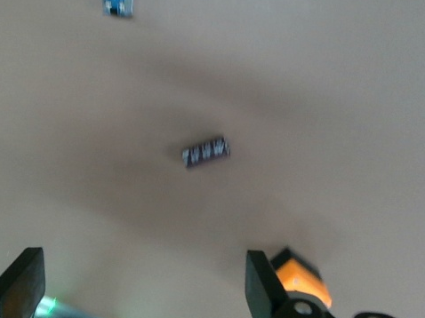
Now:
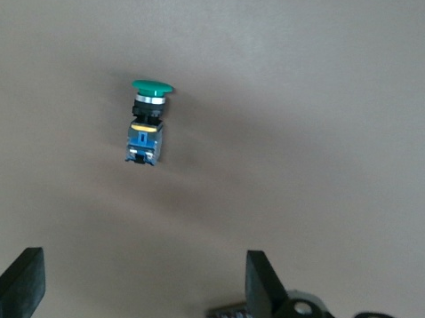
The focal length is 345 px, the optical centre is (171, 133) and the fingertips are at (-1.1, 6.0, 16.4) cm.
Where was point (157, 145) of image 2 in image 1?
[127, 0]
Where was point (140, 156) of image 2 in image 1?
[114, 10]
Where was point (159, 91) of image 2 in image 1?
out of view
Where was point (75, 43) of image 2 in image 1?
out of view
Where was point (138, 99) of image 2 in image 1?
out of view
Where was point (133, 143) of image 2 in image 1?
out of view
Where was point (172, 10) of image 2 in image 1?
out of view
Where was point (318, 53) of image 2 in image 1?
out of view
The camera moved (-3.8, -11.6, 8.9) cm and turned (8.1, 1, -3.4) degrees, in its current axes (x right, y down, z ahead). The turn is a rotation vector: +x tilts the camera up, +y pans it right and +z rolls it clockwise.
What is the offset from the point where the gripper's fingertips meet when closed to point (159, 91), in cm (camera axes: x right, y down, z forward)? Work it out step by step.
Match in image 1: out of view, so can't triangulate
Depth by eye ≈ 32.3 cm
Right of the camera = (x - centre x) × depth / focal length = (159 - 171) × 32.3 / 345 = -1.1 cm
Down from the camera = (y - centre y) × depth / focal length = (91 - 133) × 32.3 / 345 = -3.9 cm
Offset = (right, down, depth) - fingertips = (-1.1, -3.9, 32.3) - (-1.1, 6.0, 16.4) = (0.0, -9.9, 15.9) cm
If I closed now, would that point be between the fingertips? no
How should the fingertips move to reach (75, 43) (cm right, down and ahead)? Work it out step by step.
Match in image 1: out of view, so can't triangulate
Depth by eye ≈ 34.6 cm
Right of the camera = (x - centre x) × depth / focal length = (75 - 171) × 34.6 / 345 = -9.6 cm
Down from the camera = (y - centre y) × depth / focal length = (43 - 133) × 34.6 / 345 = -9.0 cm
Offset = (right, down, depth) - fingertips = (-9.6, -9.0, 34.6) - (-1.1, 6.0, 16.4) = (-8.5, -15.0, 18.2) cm
If I closed now, would that point be between the fingertips? no
